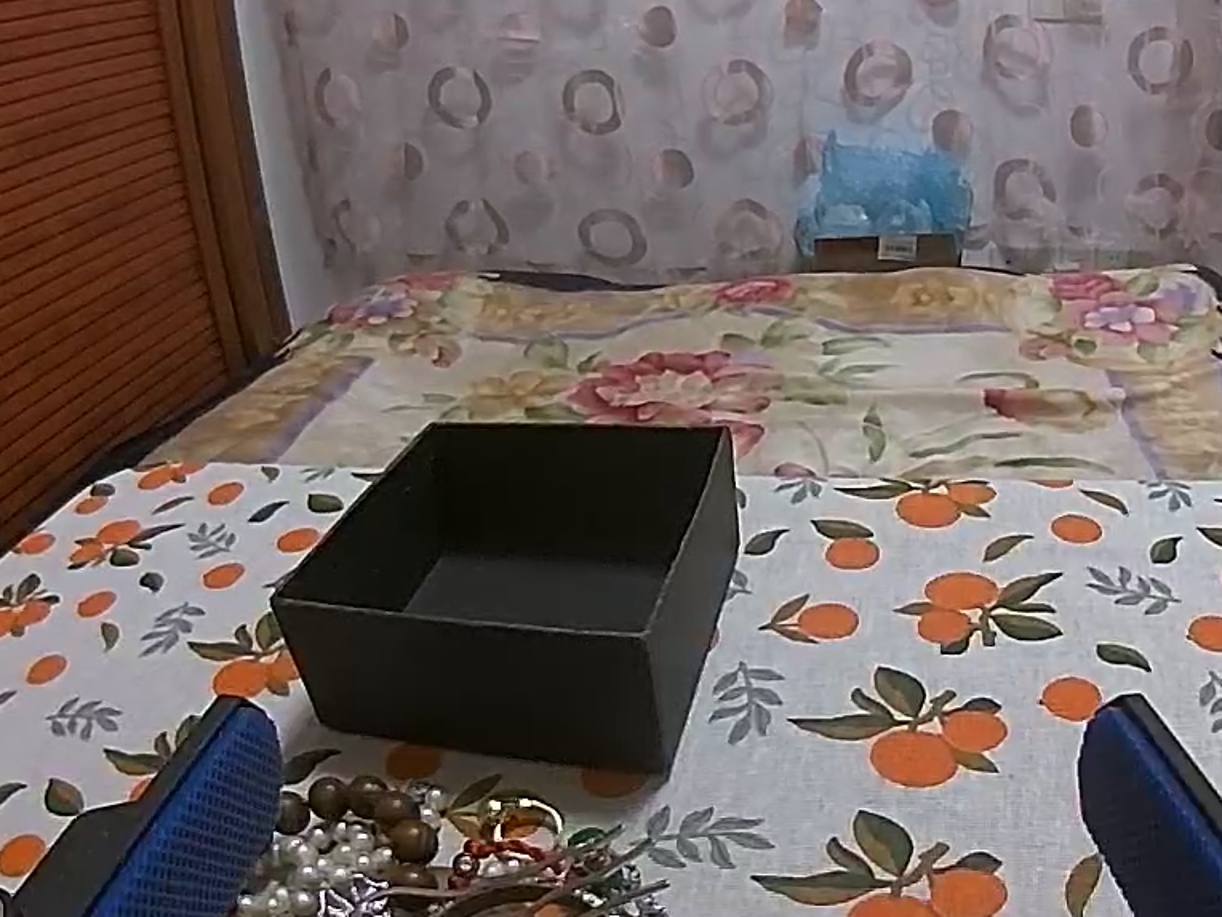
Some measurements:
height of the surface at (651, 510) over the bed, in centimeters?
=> Its height is 2.3 cm.
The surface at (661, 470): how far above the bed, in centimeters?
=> It's 4.0 cm up.
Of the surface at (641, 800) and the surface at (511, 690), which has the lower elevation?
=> The surface at (641, 800) is lower.
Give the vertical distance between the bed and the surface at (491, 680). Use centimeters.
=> Its height is 3.5 cm.
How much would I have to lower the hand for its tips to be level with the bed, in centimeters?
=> The drop is 13.2 cm.
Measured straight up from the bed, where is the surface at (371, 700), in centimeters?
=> Its height is 1.9 cm.
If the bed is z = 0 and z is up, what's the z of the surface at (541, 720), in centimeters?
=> It's 2.0 cm up.
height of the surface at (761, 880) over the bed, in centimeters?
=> Its height is 0.0 cm.
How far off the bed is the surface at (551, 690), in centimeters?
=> It's 3.4 cm up.
